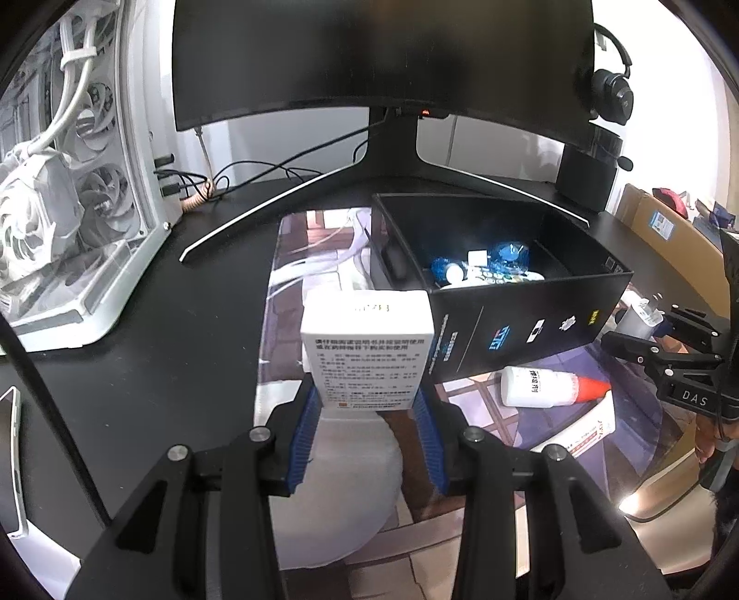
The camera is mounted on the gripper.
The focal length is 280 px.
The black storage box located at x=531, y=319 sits 13.9 cm from the camera.
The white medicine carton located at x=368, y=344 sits 8.5 cm from the camera.
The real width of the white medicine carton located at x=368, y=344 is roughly 4.0 cm.
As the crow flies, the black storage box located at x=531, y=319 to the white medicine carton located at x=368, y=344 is 10.6 cm.
